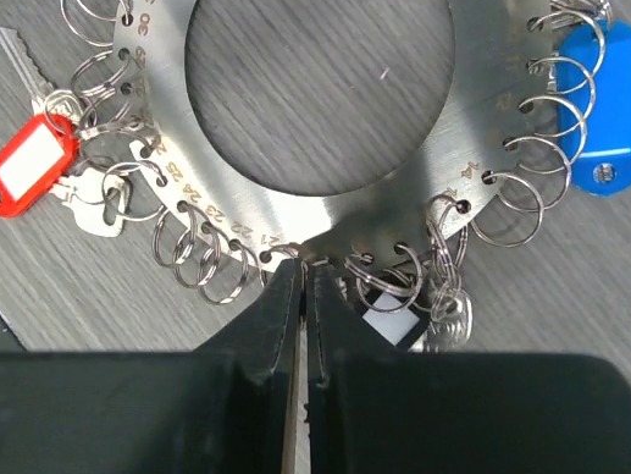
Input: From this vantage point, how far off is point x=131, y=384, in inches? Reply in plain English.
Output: Approximately 1.3 in.
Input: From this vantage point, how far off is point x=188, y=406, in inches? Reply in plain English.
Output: Approximately 1.6 in.
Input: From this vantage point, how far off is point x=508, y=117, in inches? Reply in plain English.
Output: Approximately 5.5 in.
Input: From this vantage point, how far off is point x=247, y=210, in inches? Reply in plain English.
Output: Approximately 6.4 in.
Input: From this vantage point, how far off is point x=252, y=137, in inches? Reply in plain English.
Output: Approximately 6.2 in.
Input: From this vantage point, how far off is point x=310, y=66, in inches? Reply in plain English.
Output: Approximately 5.9 in.
